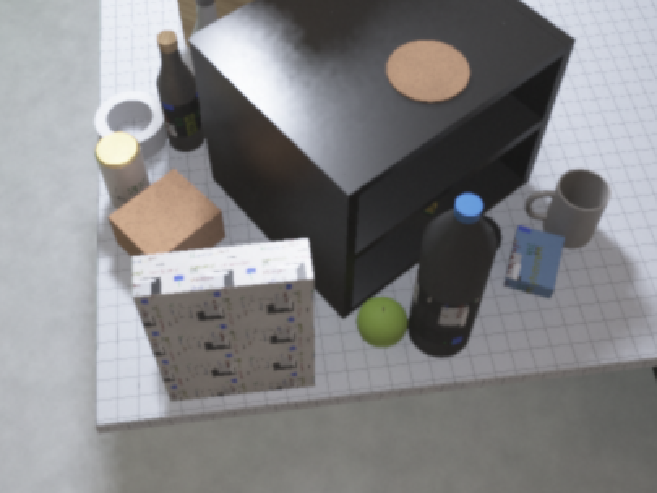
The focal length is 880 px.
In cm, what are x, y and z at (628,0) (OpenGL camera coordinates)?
(54.4, 44.7, -160.9)

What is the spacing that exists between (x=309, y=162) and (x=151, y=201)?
338 millimetres

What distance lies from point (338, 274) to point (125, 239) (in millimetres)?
323

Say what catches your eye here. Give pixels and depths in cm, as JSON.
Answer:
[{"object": "can", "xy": [122, 167], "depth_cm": 126.1}, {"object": "bottle", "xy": [177, 96], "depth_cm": 130.5}, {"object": "box", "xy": [167, 219], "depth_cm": 126.6}]

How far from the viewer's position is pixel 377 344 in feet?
3.971

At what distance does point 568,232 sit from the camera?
1.298 m

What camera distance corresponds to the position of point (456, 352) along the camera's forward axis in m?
1.235

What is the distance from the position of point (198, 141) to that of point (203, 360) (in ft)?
1.455

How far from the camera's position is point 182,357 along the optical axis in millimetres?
1088

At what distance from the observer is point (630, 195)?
4.537 feet

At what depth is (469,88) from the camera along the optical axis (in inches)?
42.84

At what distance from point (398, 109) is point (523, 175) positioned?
0.373 m

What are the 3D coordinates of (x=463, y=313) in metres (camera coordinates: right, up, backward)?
(0.168, -0.084, -1.129)

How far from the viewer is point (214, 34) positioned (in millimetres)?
1135

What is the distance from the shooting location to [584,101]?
1482 mm
